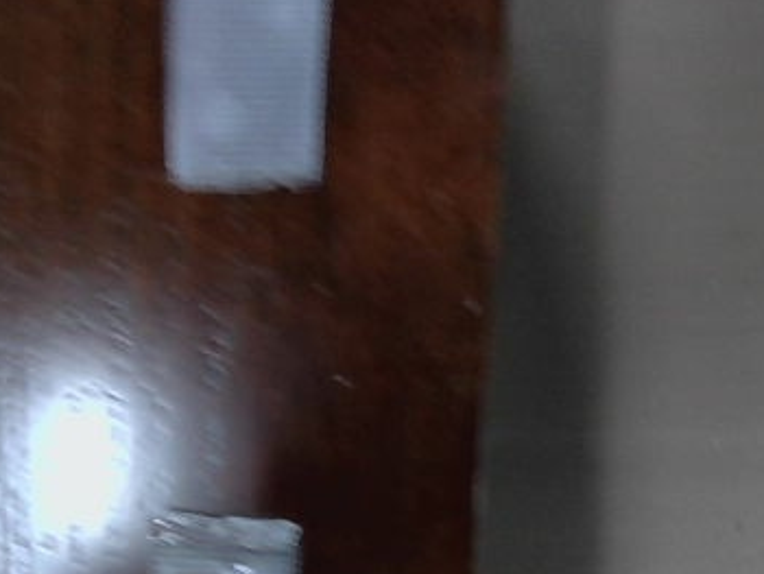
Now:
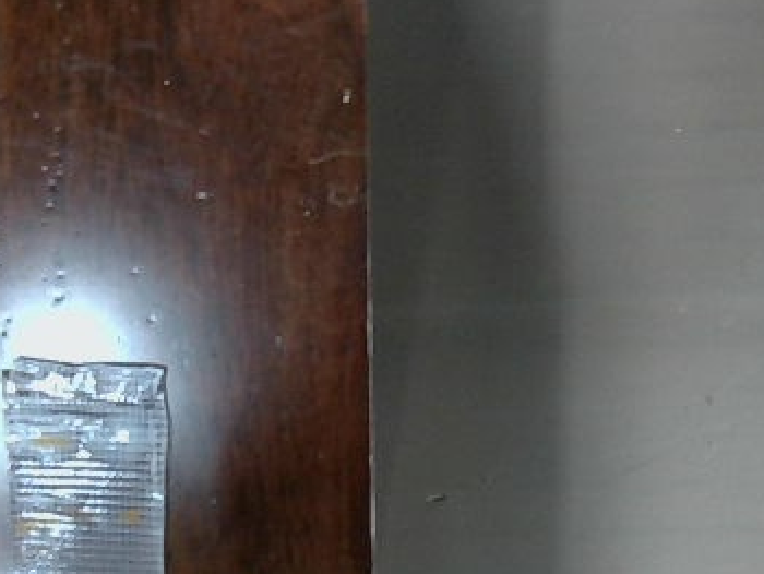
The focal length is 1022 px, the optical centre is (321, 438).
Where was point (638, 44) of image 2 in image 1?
[681, 205]
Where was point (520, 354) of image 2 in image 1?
[564, 479]
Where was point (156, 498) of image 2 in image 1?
out of view
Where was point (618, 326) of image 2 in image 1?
[656, 456]
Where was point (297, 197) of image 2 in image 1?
[423, 385]
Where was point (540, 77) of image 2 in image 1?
[591, 230]
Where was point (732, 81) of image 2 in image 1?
out of view
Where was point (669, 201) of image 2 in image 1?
[705, 346]
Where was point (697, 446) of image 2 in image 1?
[726, 569]
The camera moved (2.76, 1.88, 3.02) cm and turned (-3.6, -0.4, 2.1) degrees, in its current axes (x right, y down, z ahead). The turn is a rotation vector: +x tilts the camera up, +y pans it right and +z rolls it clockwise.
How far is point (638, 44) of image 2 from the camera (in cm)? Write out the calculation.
Same point in image 1: (681, 205)
Lens distortion: small
With the camera's turn undone = (681, 205) rotated by (3.6, 0.4, -2.1) degrees = (685, 122)
Shift in y = 122 - 44 = 78 px
Pixels from centre = 122 - 438 = -316 px
Depth = (focal length * move down - pixels from centre * move ahead) / shift = (1022 * 1.88 - (-316) * 3.02) / 78 = (1921.36 - (-954.32)) / 78 = 2875.68 / 78 = 36.9 cm
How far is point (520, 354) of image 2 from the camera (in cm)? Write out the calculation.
Same point in image 1: (564, 479)
Lens distortion: small
With the camera's turn undone = (564, 479) rotated by (3.6, 0.4, -2.1) degrees = (572, 406)
Shift in x = 572 - 520 = 52 px
Pixels from centre = 572 - 321 = 251 px
Depth = (focal length * move right - pixels from centre * move ahead) / shift = (1022 * 2.76 - 251 * 3.02) / 52 = (2820.72 - 758.02) / 52 = 2062.7 / 52 = 39.7 cm
